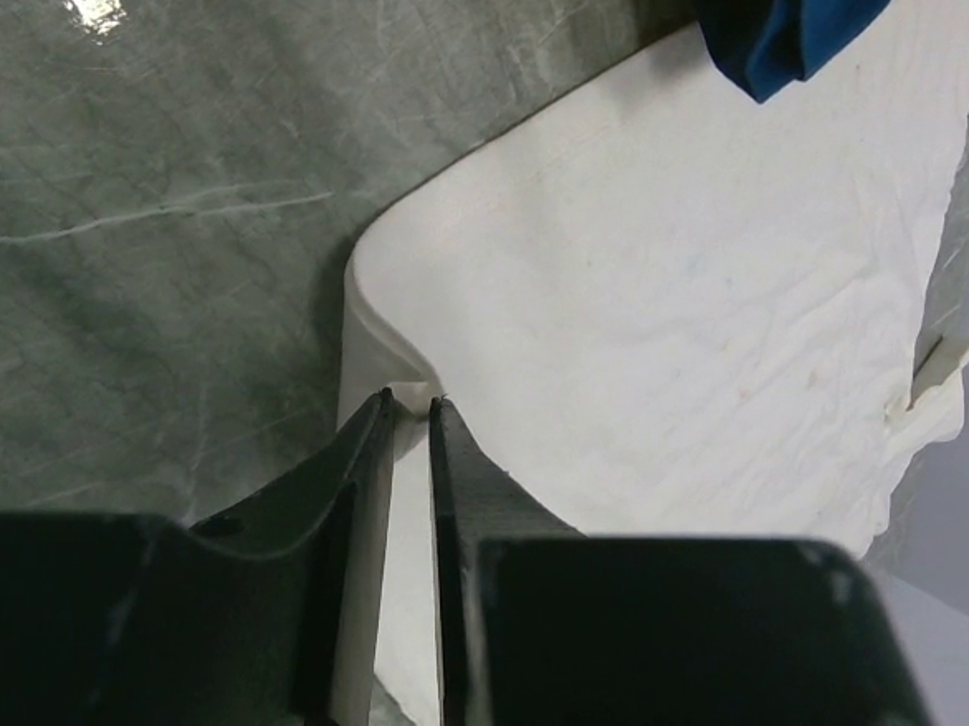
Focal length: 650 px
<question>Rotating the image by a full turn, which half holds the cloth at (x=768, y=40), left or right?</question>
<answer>right</answer>
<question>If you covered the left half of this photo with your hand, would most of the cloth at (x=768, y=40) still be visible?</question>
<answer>yes</answer>
